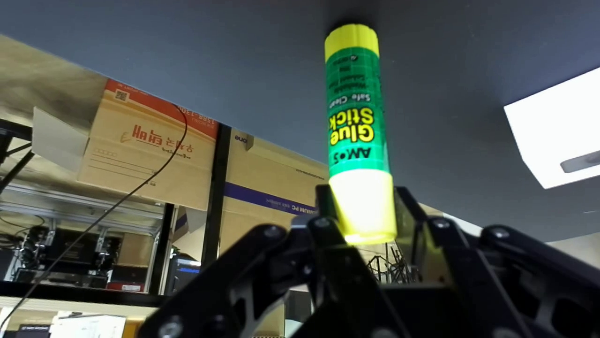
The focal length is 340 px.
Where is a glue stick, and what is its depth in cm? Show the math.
Pixel: (356, 107)
Edges: (328, 137), (385, 131)
Apparent size = √((385 - 328)² + (137 - 131)²) = 57 px
Real size ≈ 2.8 cm
Depth = focal length · real size / apparent size = 340 · 2.8 / 57 = 16.7 cm
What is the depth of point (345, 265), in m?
0.096
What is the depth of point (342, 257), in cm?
9.9
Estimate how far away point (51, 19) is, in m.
0.188
